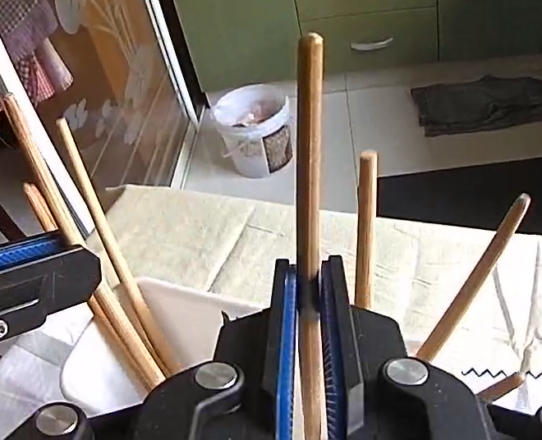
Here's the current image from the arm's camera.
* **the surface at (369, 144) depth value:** 1.59 m.
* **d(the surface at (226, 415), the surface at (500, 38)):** 1.83 m.
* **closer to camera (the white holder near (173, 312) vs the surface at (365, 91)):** The white holder near (173, 312).
